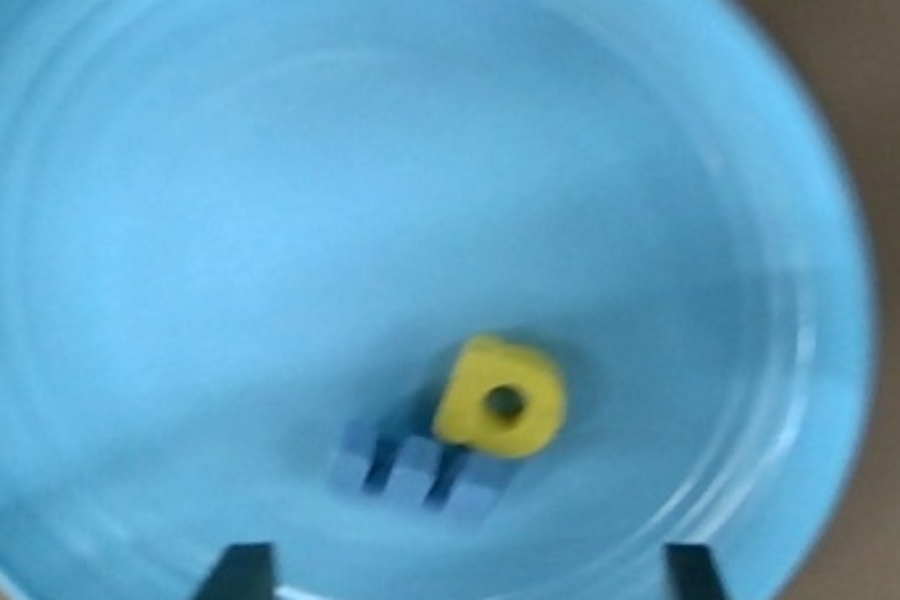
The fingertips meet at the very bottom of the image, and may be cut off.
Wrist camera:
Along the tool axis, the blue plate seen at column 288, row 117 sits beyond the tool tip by 0.045 m.
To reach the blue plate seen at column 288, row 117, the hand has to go left.
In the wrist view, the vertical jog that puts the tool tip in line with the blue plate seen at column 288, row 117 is 0.076 m up.
